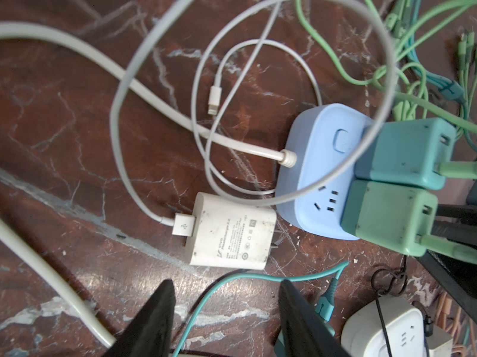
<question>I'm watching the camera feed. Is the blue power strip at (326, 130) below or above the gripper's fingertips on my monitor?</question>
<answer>above</answer>
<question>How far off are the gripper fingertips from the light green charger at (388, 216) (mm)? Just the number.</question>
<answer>121</answer>
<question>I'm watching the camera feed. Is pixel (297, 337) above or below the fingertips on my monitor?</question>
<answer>below</answer>
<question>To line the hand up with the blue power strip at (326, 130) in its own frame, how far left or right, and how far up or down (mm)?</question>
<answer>right 77 / up 50</answer>
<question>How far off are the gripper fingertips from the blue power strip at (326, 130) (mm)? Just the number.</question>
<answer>126</answer>
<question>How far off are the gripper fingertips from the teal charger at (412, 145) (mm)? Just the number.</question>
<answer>146</answer>
